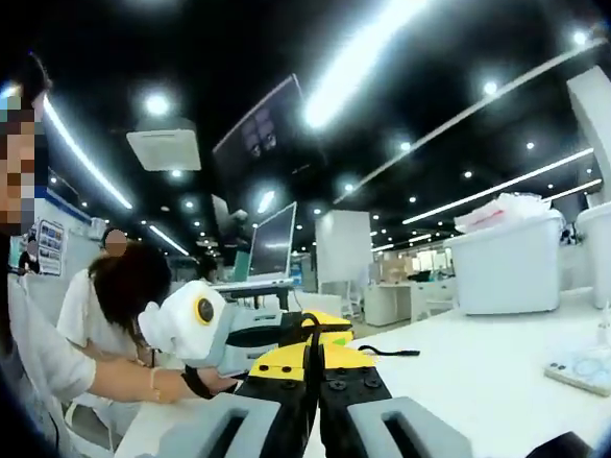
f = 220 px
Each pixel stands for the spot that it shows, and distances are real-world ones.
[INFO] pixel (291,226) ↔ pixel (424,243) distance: 5.63 m
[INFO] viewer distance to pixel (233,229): 1.62 m
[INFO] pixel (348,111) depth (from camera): 2.55 m
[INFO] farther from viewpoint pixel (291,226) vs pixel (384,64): Pixel (384,64)
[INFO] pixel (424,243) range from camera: 5.29 m
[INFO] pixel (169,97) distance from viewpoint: 1.76 m
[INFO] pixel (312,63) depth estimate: 1.74 m
